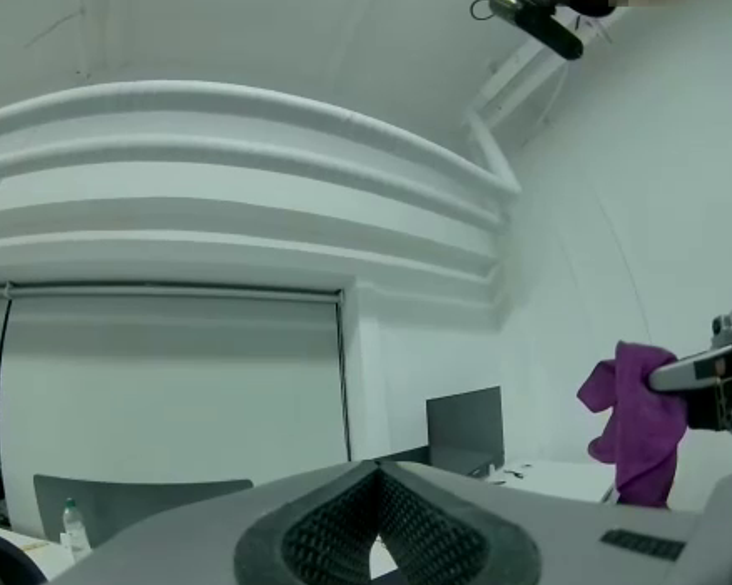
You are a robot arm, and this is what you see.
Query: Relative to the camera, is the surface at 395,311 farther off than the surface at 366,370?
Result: yes
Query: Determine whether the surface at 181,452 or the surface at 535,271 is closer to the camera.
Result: the surface at 181,452
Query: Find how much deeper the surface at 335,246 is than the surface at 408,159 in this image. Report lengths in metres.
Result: 0.35 m
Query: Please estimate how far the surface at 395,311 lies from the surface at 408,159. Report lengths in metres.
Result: 0.67 m
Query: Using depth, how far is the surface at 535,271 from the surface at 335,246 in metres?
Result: 1.21 m
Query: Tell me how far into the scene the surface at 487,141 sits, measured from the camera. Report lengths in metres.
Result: 1.27 m
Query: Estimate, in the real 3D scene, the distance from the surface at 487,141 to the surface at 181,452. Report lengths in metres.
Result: 2.12 m
